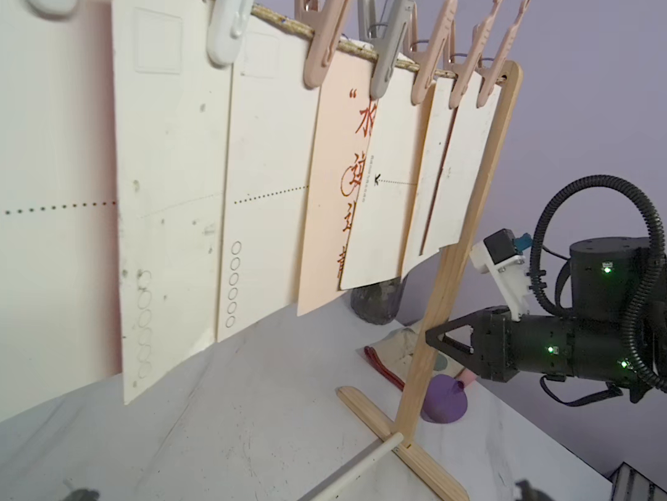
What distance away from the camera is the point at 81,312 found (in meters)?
0.152

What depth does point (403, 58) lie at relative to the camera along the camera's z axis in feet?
0.919

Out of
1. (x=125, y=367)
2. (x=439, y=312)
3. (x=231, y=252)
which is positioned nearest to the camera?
(x=125, y=367)

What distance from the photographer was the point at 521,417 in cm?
73.5

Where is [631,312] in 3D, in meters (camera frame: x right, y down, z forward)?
(0.241, 0.048, 0.346)

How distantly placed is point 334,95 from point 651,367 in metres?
0.334

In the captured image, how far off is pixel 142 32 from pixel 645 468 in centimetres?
91.1

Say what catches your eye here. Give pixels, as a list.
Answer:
- twisted beige string (281, 18)

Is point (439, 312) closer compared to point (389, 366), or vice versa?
point (439, 312)

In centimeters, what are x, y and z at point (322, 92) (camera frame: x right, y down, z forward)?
(-0.7, -7.7, 22.5)

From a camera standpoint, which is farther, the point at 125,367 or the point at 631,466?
the point at 631,466

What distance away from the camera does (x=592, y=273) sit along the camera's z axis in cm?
36.9

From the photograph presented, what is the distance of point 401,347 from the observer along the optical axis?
77.2 cm

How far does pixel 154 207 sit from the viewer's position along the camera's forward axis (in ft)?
0.519

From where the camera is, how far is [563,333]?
0.395 metres

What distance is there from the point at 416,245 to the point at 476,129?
126 millimetres

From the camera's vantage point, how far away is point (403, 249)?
0.365m

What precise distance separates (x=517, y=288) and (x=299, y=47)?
335 millimetres
